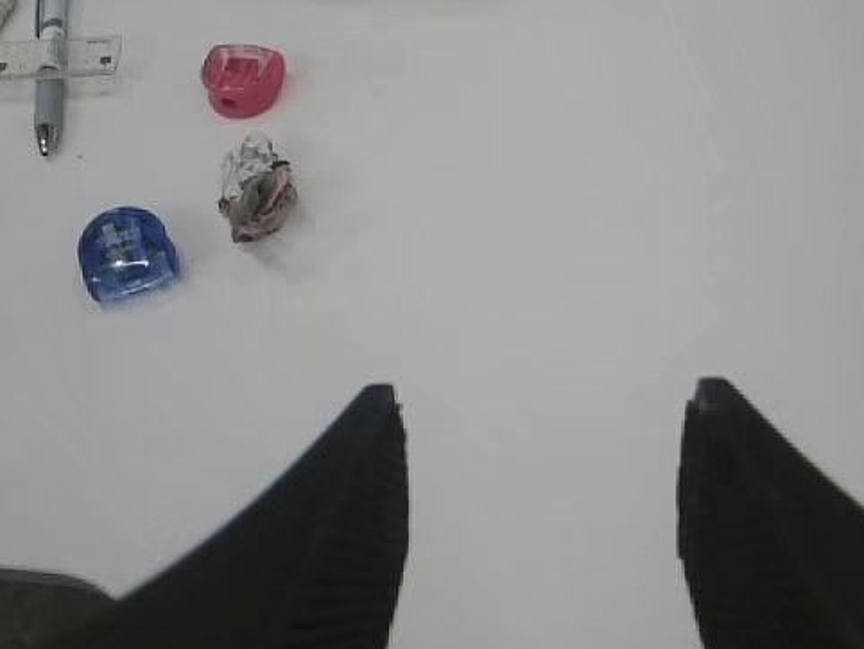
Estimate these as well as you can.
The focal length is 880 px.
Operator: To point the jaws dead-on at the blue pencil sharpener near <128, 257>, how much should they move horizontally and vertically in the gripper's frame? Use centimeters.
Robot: 17 cm to the left, 9 cm down
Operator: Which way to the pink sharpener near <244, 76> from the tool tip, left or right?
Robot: Left
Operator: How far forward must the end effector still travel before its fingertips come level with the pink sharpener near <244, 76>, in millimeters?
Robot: 336 mm
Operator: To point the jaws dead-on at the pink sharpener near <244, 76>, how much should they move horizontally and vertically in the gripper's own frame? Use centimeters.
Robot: 14 cm to the left, 4 cm down
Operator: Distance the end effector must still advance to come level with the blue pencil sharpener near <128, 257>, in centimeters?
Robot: 24 cm
